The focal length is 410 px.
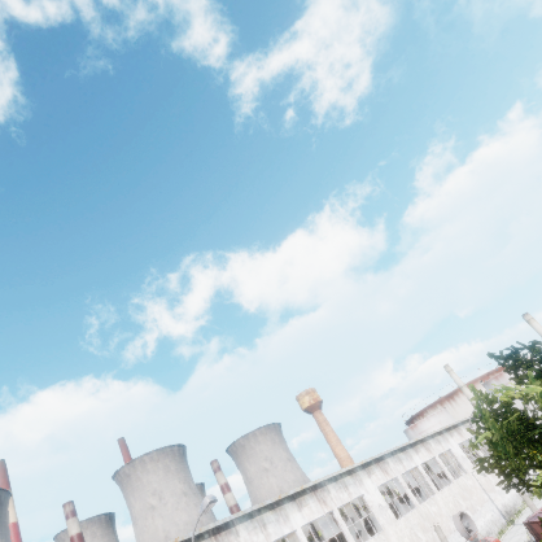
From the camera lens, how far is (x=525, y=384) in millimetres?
9192

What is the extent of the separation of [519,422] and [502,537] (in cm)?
3598

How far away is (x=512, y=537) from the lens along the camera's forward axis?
3505 cm

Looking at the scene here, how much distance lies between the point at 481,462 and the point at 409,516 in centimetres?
2713

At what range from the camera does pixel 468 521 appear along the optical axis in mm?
35237

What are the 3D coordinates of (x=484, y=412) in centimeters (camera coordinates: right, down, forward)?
(442, 314, 916)

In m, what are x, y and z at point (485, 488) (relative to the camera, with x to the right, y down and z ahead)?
(20.99, 22.19, 41.99)

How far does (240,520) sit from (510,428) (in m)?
17.6

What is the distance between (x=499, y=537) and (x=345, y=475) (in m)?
17.8

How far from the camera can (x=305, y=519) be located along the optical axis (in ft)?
80.5

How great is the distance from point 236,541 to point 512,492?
37.9 m

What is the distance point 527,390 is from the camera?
885cm

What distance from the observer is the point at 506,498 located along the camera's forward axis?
43.2 meters

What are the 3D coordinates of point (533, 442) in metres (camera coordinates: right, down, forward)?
(5.28, 3.66, 8.92)

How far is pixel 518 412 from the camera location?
29.7ft

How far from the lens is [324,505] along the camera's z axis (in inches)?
1043

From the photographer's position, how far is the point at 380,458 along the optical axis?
34.4m

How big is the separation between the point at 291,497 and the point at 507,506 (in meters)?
29.4
